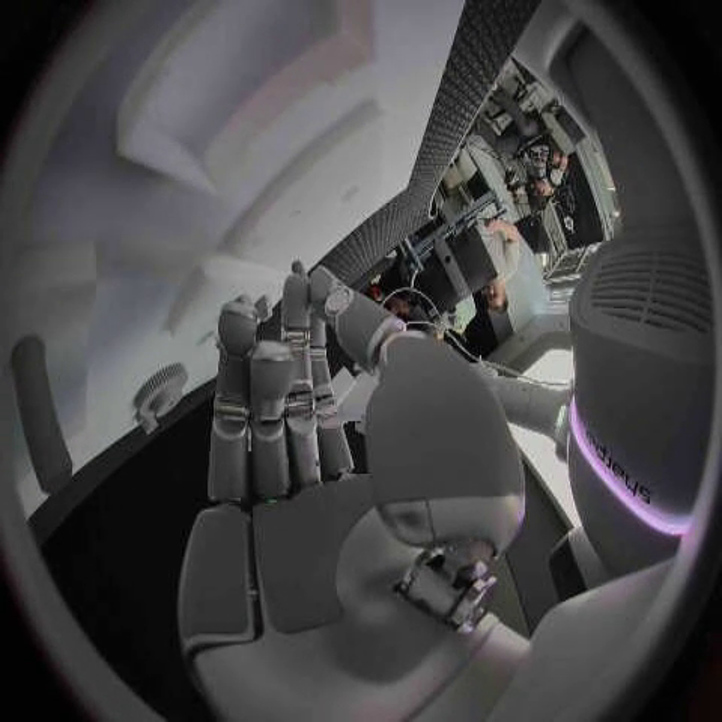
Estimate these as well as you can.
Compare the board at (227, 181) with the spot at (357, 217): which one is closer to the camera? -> The board at (227, 181) is closer to the camera.
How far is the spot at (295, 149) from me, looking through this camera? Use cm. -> I'd estimate 7.5 centimetres.
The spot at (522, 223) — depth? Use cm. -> 210.9 centimetres from the camera.
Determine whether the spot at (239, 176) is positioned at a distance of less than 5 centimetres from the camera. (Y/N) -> N
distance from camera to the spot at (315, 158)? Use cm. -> I'd estimate 8.8 centimetres.
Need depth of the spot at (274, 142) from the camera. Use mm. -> Looks like 64 millimetres.
